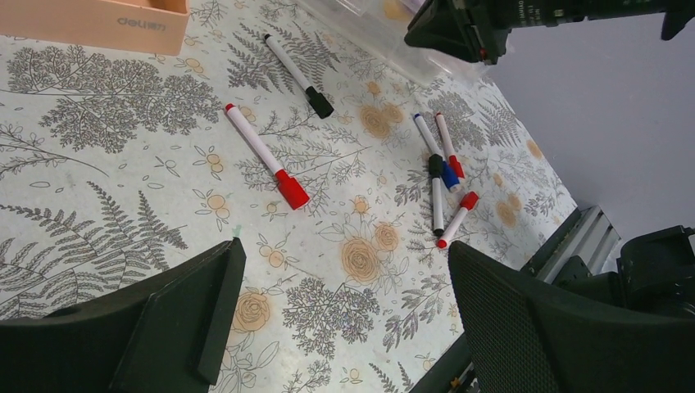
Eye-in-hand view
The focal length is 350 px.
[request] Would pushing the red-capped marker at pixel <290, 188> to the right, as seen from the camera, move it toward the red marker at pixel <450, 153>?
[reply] yes
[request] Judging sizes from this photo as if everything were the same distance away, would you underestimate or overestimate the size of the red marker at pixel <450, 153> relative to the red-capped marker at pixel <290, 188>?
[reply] underestimate
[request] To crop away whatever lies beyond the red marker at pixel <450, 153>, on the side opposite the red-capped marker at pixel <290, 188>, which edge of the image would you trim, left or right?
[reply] right
